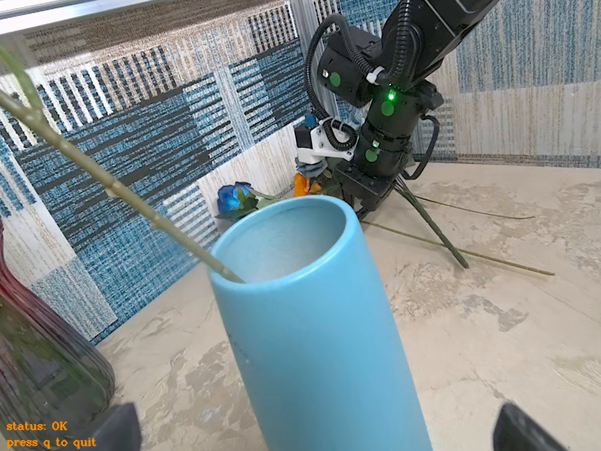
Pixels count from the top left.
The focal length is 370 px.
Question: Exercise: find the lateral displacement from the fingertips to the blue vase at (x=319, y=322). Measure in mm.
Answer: 4 to the right

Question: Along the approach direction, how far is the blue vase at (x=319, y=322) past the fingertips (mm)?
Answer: 48

